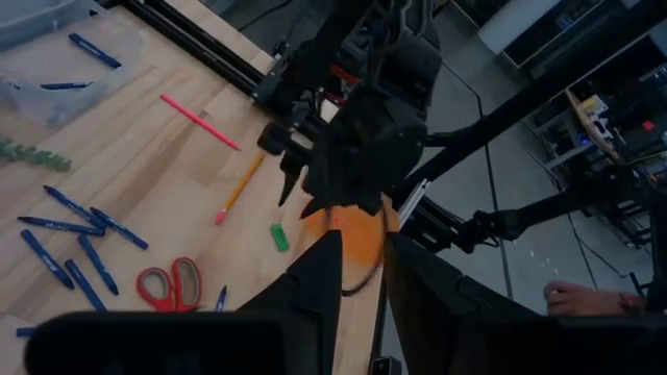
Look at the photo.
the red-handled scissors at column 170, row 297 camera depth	0.444 metres
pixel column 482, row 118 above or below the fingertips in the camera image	above
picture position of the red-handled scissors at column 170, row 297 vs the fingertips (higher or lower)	lower
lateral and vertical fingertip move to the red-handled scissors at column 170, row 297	left by 0.230 metres, then down by 0.229 metres
